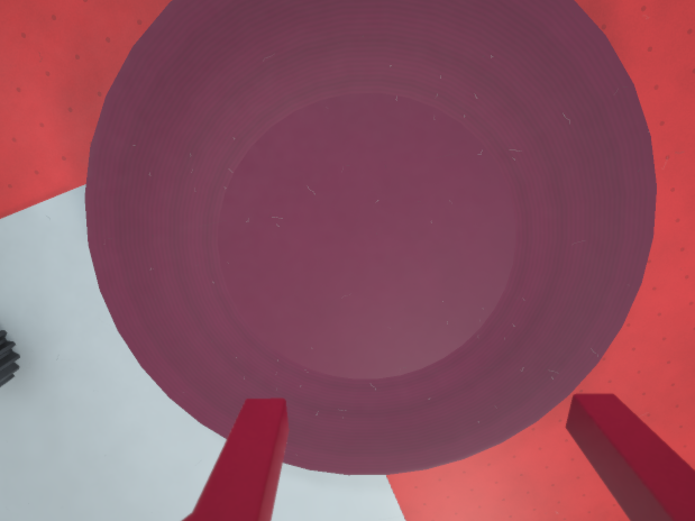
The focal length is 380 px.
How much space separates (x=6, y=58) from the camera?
17.2 centimetres

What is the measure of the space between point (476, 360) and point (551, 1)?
168 mm

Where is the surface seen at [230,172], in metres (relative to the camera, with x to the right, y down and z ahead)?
(-0.056, -0.042, 0.182)

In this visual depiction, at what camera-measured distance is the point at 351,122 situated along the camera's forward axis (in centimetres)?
17.4

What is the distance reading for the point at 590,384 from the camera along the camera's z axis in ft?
0.73

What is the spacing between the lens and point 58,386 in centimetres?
22.8

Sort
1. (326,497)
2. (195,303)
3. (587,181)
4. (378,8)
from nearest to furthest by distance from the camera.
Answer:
(378,8) → (587,181) → (195,303) → (326,497)

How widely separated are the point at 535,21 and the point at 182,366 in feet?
0.75

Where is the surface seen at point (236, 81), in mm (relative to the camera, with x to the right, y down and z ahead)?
(-48, -77, 163)

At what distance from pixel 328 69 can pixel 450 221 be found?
0.296 ft

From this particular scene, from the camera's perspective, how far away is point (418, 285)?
7.85 inches

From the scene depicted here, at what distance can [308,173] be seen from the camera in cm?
18.2

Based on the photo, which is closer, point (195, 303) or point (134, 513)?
point (195, 303)

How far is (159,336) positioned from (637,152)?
241 millimetres

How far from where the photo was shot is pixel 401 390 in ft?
0.71

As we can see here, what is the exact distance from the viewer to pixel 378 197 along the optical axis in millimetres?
185

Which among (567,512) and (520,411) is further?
(567,512)
